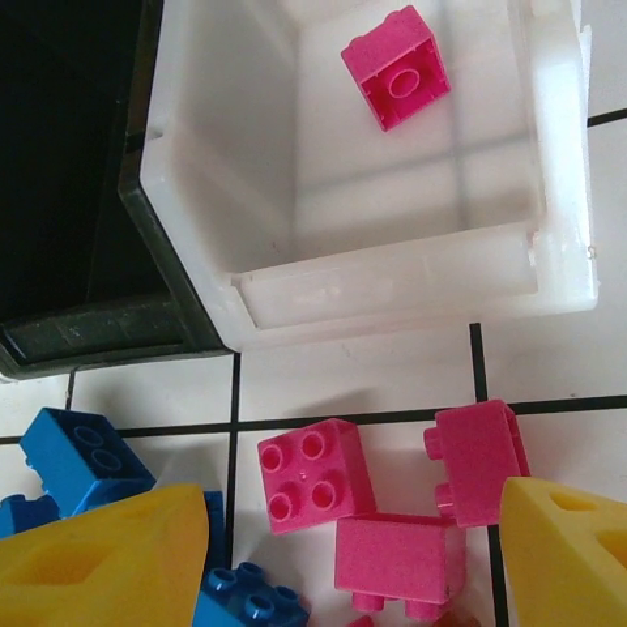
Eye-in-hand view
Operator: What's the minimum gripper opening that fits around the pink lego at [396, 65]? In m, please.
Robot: Roughly 0.031 m.
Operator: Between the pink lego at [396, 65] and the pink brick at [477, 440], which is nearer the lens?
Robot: The pink brick, by the look of it.
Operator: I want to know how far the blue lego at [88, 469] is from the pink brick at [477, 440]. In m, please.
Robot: Roughly 0.146 m.
